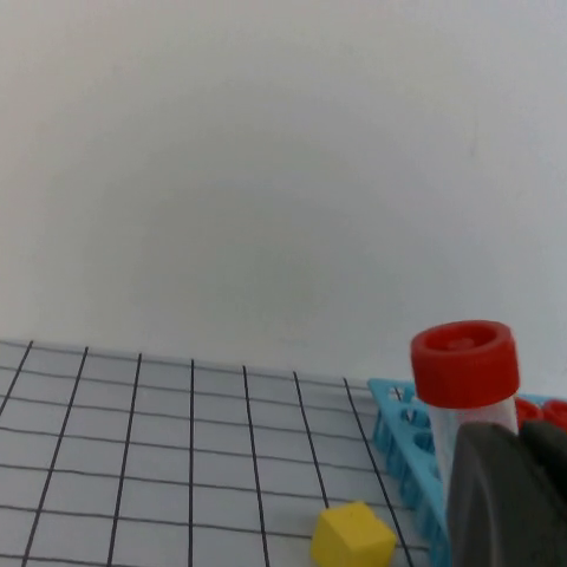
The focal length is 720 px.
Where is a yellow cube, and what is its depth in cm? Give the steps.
Position in the image: (352, 538)
Endpoints: (313, 534), (396, 534)
Span in pixels = 396 - 313 = 83 px
Real span ≈ 5.3 cm
Depth = focal length * real span / span in pixels = 720 * 5.3 / 83 = 46.0 cm
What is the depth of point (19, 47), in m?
0.574
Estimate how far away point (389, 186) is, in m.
0.630
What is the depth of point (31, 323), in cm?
68.5
